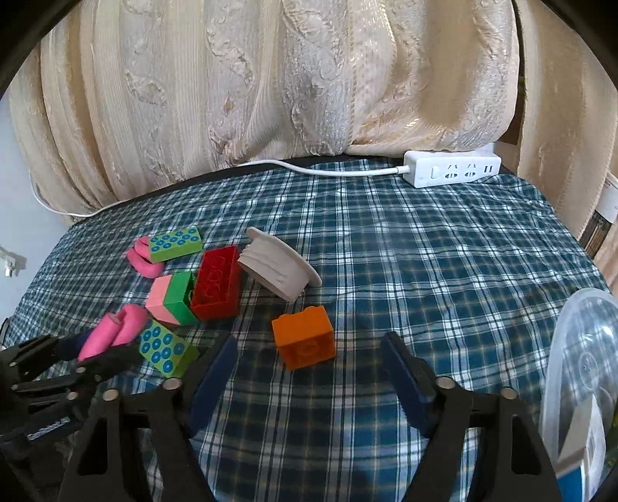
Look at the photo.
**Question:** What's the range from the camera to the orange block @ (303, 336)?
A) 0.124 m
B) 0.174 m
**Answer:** A

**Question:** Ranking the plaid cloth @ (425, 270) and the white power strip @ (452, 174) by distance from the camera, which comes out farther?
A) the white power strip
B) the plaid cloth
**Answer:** A

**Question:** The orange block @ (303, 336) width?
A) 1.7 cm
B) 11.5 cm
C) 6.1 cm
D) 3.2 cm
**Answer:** D

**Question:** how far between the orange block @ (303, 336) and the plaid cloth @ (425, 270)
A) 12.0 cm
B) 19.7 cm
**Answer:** A

